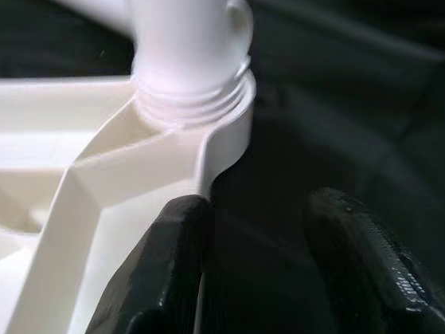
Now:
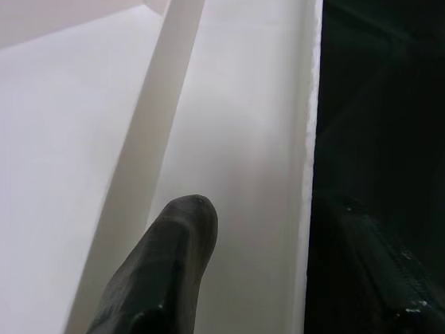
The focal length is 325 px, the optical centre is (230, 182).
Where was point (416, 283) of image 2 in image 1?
on the gripper
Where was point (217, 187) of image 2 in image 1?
out of view
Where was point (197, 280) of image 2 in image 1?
on the gripper
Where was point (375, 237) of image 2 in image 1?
on the gripper
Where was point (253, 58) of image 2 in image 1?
hidden
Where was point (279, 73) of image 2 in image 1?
hidden
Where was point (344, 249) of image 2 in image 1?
on the gripper
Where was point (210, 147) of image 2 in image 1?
out of view
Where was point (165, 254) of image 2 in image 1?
on the gripper
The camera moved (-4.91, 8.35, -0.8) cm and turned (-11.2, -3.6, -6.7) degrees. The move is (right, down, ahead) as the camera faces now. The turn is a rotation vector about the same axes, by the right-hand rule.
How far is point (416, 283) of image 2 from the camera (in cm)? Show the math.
In image 1: it moves with the camera, so can't triangulate
Estimated depth: about 6.2 cm
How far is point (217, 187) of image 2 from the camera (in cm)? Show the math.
In image 1: out of view, so can't triangulate
Estimated depth: about 15.0 cm
